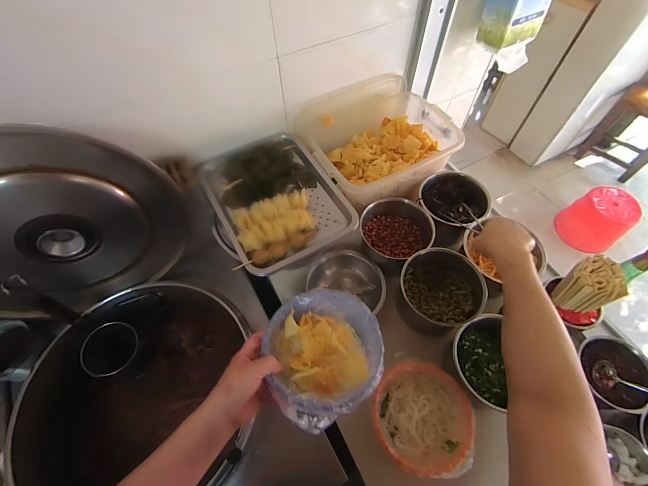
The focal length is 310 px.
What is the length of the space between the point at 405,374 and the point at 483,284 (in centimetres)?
25.2

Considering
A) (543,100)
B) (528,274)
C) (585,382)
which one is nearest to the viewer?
(585,382)

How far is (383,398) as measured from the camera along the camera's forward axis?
24.82 inches

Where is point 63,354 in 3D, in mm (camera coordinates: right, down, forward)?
(-582, 250, 693)

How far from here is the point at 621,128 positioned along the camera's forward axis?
6.782ft

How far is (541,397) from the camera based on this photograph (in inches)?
14.86

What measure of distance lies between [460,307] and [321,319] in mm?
338

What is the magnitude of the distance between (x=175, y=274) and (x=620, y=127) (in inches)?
110.83

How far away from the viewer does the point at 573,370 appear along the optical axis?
0.383 metres

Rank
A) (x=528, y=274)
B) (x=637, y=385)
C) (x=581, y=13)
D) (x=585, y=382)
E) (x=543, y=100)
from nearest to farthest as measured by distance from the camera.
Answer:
1. (x=585, y=382)
2. (x=528, y=274)
3. (x=637, y=385)
4. (x=581, y=13)
5. (x=543, y=100)

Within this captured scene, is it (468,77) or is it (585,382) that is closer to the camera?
(585,382)

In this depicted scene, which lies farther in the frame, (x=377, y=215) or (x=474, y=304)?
(x=377, y=215)

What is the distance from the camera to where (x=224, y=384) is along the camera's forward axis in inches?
16.40

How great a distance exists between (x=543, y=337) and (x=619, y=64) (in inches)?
89.20

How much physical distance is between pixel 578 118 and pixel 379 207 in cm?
198.5

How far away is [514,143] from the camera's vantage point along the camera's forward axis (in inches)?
81.17

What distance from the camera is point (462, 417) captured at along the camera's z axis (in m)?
0.597

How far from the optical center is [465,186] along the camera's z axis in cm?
80.8

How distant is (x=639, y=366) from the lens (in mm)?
614

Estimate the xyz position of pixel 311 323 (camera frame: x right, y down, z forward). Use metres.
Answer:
(-0.021, 0.138, 0.528)

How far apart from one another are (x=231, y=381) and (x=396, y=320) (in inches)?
17.83

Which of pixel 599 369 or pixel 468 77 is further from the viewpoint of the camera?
pixel 468 77

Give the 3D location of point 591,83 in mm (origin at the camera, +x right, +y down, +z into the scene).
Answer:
(1315, -784, 1522)
